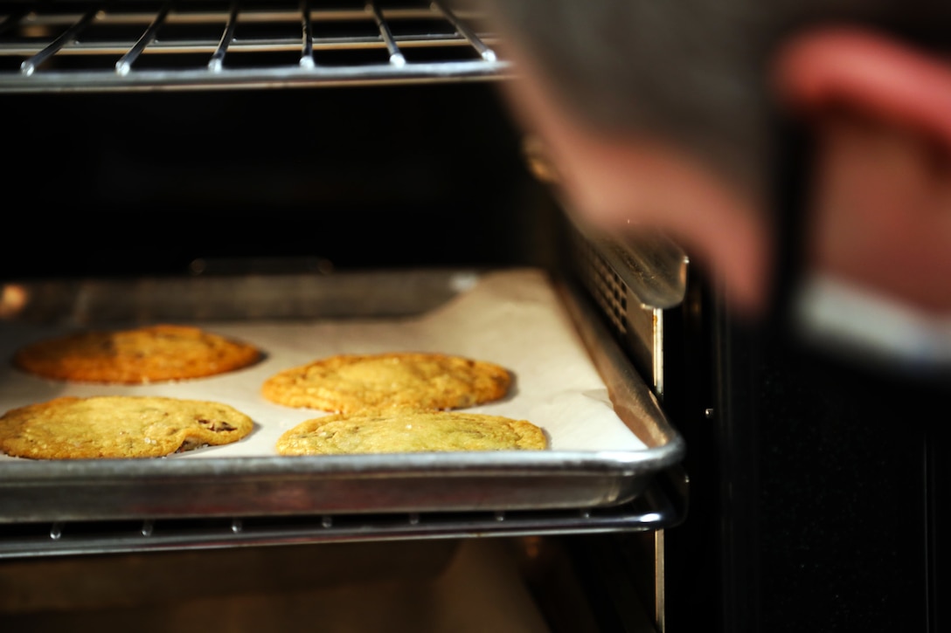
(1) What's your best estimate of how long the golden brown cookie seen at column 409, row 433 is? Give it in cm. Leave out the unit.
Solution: 9.8
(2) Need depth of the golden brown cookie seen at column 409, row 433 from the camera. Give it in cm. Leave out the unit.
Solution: 55.8
